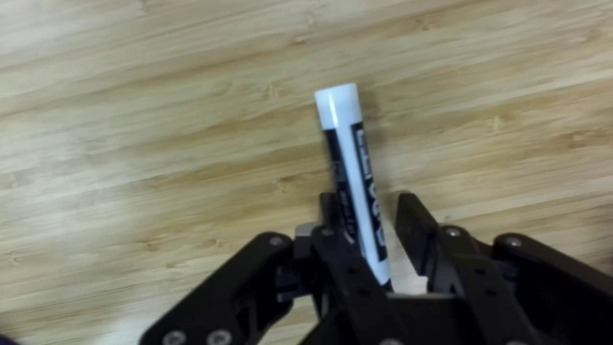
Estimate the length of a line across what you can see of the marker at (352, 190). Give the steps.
Actual size ≈ 1.7 cm
Edge pixels: (338, 193), (374, 186)
Size in pixels = √((374 − 338)² + (193 − 186)²) = 37 px
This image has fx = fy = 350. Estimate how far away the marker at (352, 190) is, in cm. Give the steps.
Distance = focal length × actual size / size in pixels = 350 × 1.7 / 37 = 16.1 cm
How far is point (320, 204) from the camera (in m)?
0.17
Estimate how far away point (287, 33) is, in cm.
15.8
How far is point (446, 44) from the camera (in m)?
0.16
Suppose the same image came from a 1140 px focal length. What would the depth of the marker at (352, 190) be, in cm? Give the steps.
Distance = focal length × actual size / size in pixels = 1140 × 1.7 / 37 = 52.4 cm
